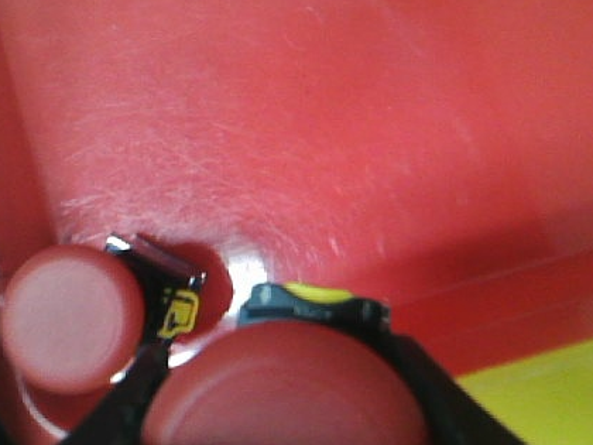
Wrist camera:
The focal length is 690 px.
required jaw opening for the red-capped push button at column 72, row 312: 0.037 m
